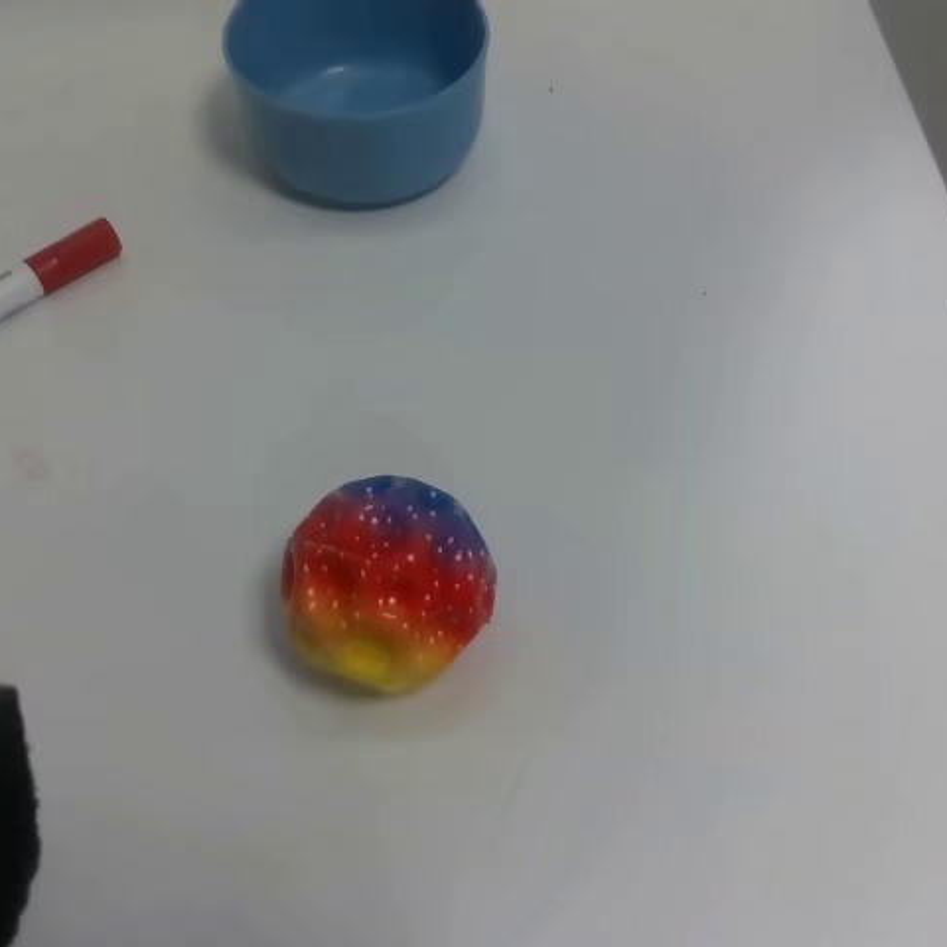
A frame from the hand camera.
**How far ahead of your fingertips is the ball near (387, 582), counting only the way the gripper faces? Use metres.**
Roughly 0.220 metres ahead of the tips.

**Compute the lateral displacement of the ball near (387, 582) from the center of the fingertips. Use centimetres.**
From here, 3.2 centimetres left.

